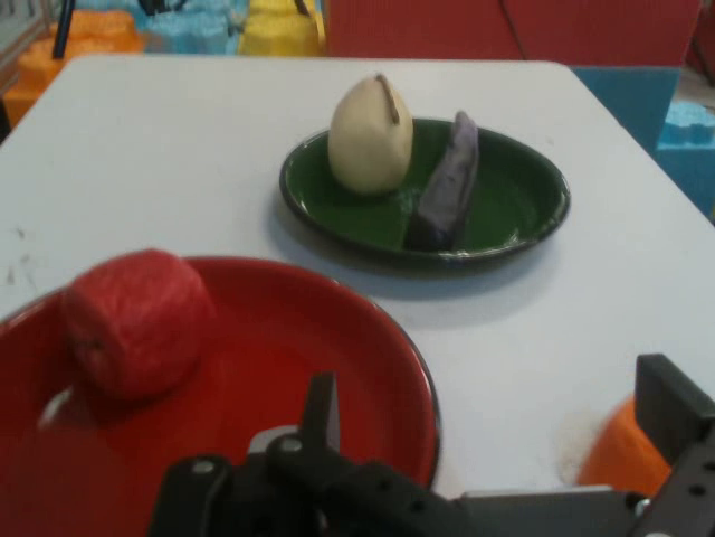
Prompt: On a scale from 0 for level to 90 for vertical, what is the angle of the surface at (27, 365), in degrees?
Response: 52°

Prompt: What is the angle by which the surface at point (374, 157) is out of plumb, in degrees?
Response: 4°

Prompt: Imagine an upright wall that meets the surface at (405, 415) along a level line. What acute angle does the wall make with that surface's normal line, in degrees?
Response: 56°

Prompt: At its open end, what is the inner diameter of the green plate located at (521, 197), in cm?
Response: 20 cm

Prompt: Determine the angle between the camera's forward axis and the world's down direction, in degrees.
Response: 54°

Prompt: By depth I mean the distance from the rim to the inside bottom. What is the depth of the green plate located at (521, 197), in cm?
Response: 3 cm

